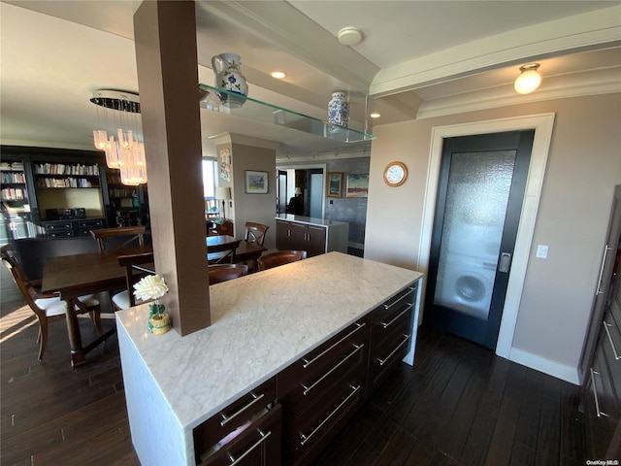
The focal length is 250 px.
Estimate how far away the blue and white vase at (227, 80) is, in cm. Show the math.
Endpoints: (226, 53), (235, 108)
Actual size ~ 27.4 cm
Apparent size = sqrt((235 - 226)**2 + (108 - 53)**2) = 56 px
Distance = focal length * actual size / apparent size = 250 * 27.4 / 56 = 122.3 cm
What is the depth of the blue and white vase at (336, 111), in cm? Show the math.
Endpoints: (338, 91), (338, 131)
Actual size ~ 28.4 cm
Apparent size = 131 - 91 = 40 px
Distance = focal length * actual size / apparent size = 250 * 28.4 / 40 = 177.5 cm
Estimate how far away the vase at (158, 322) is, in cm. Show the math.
Endpoints: (147, 324), (171, 324)
Actual size ~ 10.5 cm
Apparent size = 171 - 147 = 24 px
Distance = focal length * actual size / apparent size = 250 * 10.5 / 24 = 109.4 cm
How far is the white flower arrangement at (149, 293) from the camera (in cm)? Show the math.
Endpoints: (151, 274), (151, 316)
Actual size ~ 18.3 cm
Apparent size = 316 - 274 = 42 px
Distance = focal length * actual size / apparent size = 250 * 18.3 / 42 = 108.9 cm
